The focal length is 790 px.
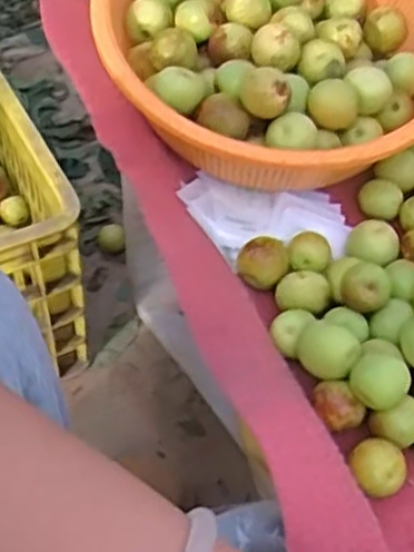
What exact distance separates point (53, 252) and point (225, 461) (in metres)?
0.296

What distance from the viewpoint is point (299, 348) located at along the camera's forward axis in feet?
1.541

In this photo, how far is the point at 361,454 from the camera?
44.3 centimetres

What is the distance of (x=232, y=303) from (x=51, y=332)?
0.357 metres

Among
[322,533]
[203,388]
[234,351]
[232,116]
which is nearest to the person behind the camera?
[322,533]

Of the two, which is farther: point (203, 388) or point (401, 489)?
point (203, 388)

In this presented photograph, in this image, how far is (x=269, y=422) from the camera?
1.447 ft

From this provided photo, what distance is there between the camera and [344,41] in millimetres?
564

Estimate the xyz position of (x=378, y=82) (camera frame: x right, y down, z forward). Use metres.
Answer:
(0.121, -0.136, 0.547)

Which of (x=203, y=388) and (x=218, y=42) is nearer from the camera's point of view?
(x=218, y=42)

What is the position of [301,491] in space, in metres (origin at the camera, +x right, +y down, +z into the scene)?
(0.050, 0.114, 0.420)

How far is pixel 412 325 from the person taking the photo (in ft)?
1.561

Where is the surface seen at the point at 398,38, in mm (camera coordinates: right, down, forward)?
(155, -192, 628)

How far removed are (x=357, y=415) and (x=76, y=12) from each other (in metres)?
0.365

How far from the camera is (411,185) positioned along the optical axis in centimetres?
58.6

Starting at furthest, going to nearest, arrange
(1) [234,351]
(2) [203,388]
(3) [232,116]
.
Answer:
(2) [203,388] > (3) [232,116] > (1) [234,351]

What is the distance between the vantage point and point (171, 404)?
2.874ft

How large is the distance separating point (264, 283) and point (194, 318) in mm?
65

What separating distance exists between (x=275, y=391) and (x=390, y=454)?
0.240ft

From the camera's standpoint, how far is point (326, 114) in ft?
1.746

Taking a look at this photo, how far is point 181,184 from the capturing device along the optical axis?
0.553 meters

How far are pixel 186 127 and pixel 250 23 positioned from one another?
117 millimetres

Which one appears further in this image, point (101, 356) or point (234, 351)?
point (101, 356)
